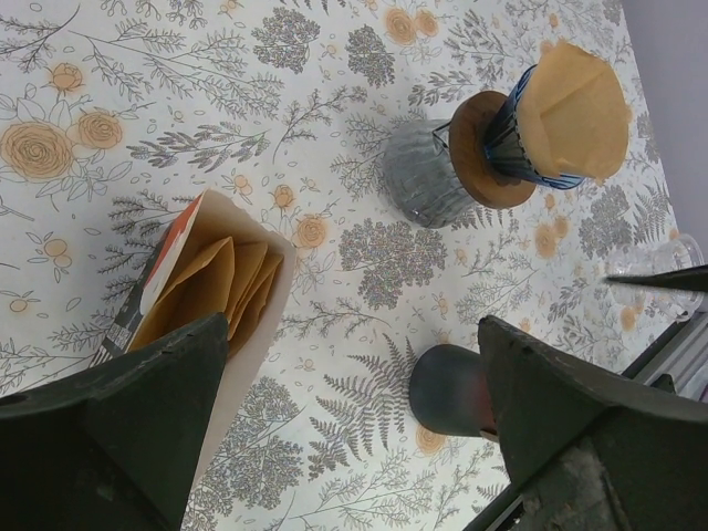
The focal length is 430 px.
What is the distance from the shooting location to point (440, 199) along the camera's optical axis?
0.377m

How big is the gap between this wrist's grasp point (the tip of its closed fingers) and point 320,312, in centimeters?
23.7

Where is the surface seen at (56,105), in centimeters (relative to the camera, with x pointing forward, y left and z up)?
(29.1, 20.4, 11.2)

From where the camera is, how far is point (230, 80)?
356mm

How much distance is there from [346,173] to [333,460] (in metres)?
0.262

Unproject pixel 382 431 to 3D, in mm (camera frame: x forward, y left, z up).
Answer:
(408, -25, -154)

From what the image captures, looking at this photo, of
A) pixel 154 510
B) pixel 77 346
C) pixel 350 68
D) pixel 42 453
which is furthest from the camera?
pixel 350 68

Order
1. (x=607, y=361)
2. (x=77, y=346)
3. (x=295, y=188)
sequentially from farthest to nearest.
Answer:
1. (x=607, y=361)
2. (x=295, y=188)
3. (x=77, y=346)

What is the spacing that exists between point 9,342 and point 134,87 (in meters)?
0.195

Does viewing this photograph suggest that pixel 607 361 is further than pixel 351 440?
Yes

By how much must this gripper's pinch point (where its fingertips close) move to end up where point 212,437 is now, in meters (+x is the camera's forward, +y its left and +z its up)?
(0.061, 0.068, -0.063)

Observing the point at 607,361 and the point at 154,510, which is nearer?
the point at 154,510

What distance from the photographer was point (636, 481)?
66 millimetres

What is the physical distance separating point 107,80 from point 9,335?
0.187m

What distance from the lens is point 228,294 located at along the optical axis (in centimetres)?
23.3

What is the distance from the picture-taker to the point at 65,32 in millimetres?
297

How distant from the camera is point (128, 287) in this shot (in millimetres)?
307

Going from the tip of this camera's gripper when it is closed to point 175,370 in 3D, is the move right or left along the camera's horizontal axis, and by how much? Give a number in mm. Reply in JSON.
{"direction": "left", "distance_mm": 43}

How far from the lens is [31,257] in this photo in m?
0.278

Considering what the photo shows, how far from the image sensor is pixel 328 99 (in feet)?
1.324

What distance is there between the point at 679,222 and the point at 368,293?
68.2cm

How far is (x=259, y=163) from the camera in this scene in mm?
364

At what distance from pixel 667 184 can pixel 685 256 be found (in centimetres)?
13.2

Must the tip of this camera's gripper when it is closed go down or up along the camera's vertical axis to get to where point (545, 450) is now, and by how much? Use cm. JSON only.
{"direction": "down", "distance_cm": 2.2}

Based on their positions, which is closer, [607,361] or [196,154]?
[196,154]

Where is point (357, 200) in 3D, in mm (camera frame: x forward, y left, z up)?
(412, -2, 66)

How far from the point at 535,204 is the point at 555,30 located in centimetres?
26.5
